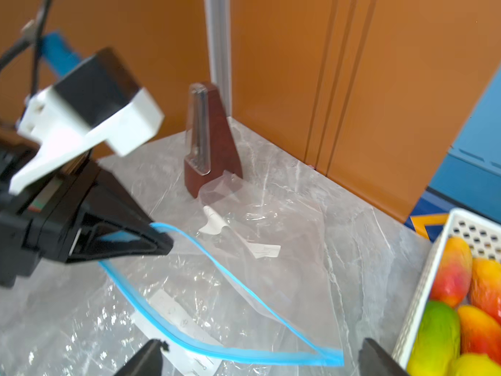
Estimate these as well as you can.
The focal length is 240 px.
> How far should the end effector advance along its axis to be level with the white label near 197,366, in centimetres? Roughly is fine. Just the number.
13
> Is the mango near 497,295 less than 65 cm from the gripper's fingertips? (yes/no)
yes
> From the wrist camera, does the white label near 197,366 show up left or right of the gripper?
left
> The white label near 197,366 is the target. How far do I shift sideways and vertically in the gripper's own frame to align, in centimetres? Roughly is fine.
left: 8 and down: 21
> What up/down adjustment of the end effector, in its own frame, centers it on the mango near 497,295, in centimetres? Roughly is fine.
down: 16
